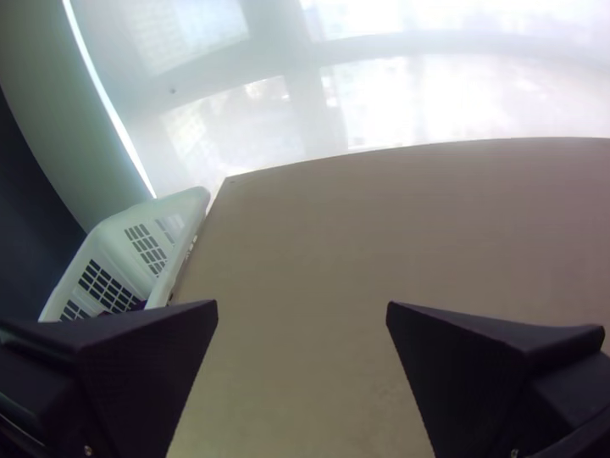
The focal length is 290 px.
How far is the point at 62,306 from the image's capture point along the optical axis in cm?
47.8

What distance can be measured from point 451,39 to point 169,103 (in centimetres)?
75.2

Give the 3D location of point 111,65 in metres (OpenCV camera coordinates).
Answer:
(-0.542, -0.464, 0.594)

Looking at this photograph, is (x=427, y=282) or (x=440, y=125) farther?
(x=440, y=125)

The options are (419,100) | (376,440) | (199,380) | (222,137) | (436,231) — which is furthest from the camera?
(222,137)

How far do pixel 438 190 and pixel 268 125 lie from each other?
1.592 ft

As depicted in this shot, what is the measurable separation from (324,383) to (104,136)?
949mm

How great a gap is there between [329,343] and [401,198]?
9.44 inches

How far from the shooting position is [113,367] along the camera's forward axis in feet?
0.157

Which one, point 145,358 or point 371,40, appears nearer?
point 145,358

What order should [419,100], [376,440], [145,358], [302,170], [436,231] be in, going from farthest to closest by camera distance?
[419,100] → [302,170] → [436,231] → [376,440] → [145,358]

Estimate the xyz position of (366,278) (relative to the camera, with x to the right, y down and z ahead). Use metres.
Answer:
(0.070, 0.056, 0.323)

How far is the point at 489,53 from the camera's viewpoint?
54.2 centimetres

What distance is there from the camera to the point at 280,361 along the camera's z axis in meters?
0.271

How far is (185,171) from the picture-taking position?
0.837 meters

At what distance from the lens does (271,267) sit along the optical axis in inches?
14.66

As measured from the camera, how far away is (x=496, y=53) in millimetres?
538

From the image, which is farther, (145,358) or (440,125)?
(440,125)

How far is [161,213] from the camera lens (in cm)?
58.7

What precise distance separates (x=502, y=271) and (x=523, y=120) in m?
0.658

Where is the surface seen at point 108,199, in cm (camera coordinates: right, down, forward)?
(-75.4, -11.6, 93.5)

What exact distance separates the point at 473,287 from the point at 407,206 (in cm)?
15.7

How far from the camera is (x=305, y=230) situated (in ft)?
1.345
